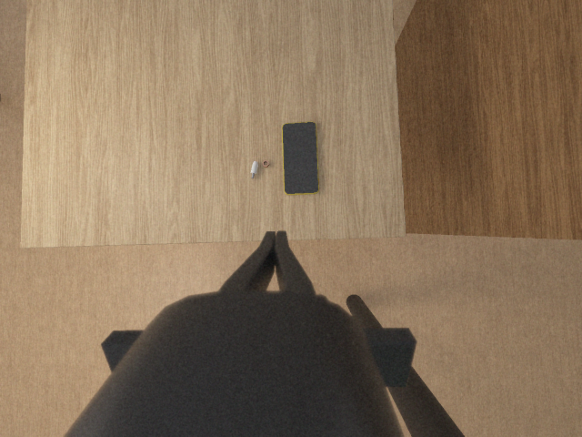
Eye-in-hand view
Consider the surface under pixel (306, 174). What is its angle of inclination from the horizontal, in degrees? 0
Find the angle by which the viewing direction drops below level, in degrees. 85
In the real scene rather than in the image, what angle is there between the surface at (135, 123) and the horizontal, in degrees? 0
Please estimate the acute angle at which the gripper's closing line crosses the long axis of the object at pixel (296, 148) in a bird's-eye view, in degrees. 89
